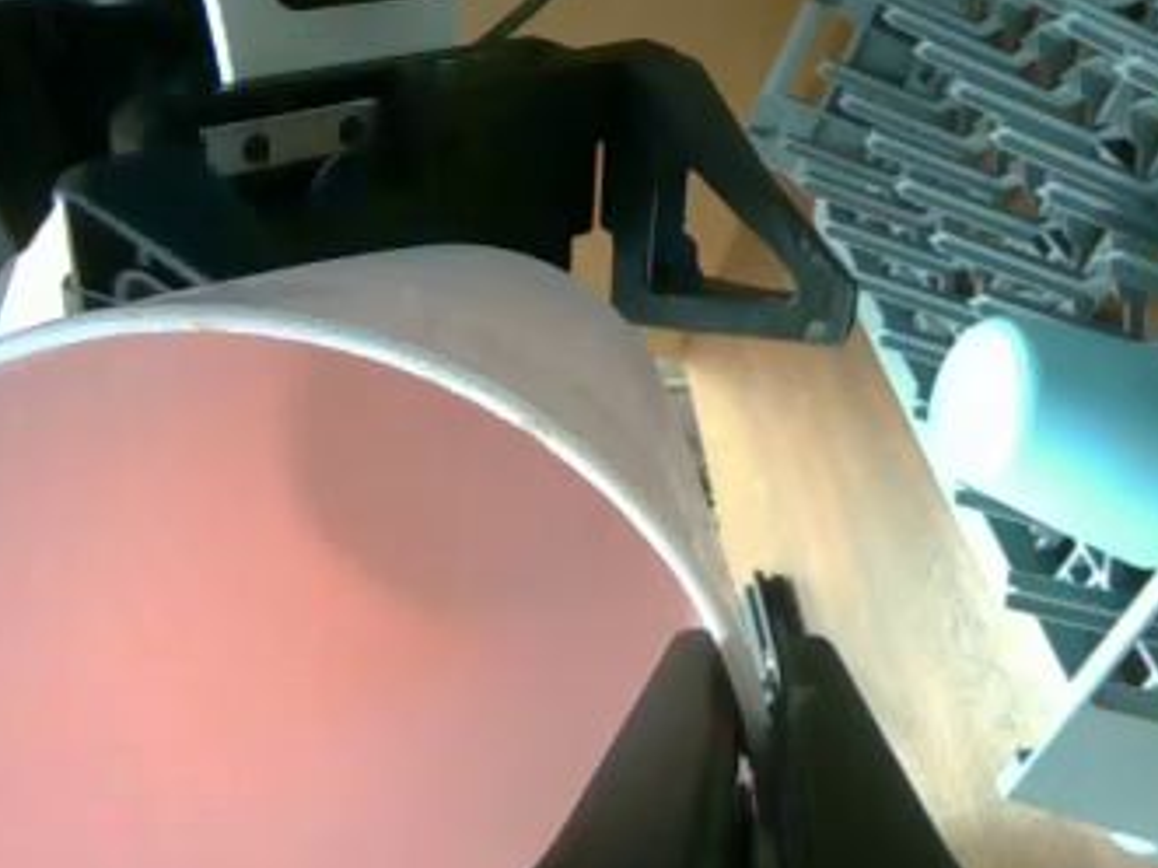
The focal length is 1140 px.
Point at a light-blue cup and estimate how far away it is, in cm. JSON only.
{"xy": [1089, 432], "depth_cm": 35.4}
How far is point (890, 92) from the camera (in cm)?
70.3
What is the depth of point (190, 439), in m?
0.132
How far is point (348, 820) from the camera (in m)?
0.142
